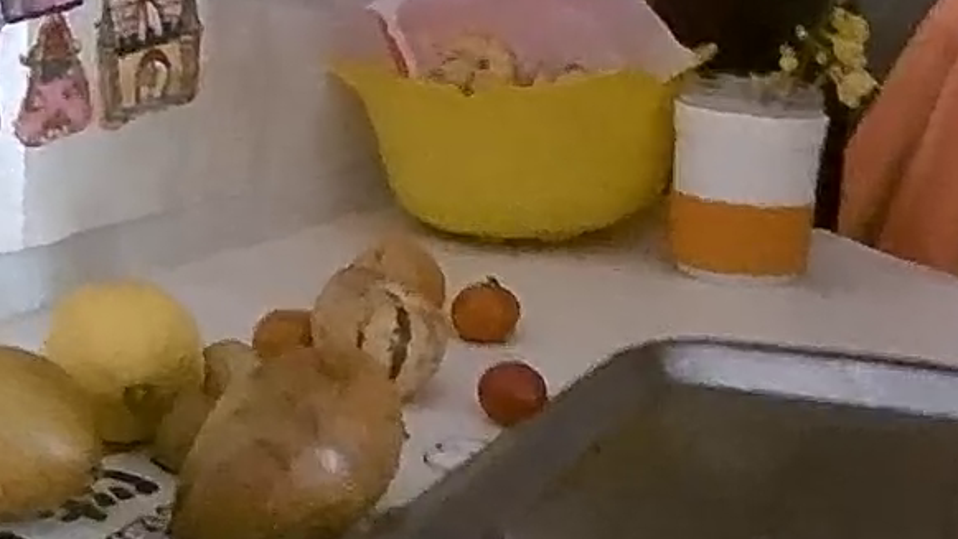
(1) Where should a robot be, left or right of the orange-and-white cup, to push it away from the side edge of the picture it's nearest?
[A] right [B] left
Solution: [A]
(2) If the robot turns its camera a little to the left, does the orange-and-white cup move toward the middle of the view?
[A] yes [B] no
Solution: [B]
